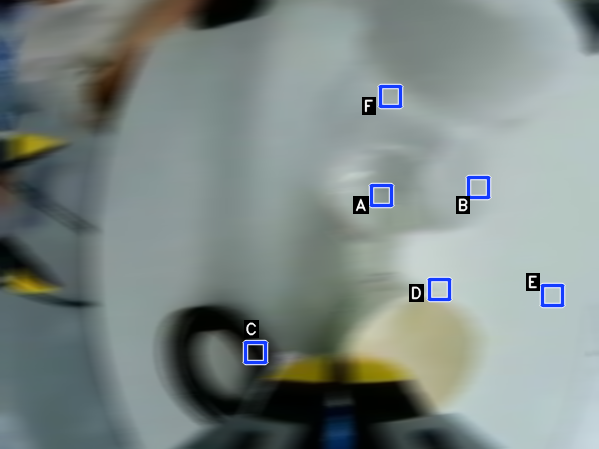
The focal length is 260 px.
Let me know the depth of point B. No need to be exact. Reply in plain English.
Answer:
17 cm.
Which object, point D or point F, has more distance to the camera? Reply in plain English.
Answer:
Point F sits farther back.
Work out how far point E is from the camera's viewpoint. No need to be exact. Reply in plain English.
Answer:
I'd say 14 cm.
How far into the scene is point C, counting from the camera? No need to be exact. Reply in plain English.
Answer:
The camera is 17 cm from point C.
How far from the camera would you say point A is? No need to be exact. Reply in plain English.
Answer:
The depth is 18 cm.
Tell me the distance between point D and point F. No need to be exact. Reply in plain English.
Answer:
Just about 16 cm.
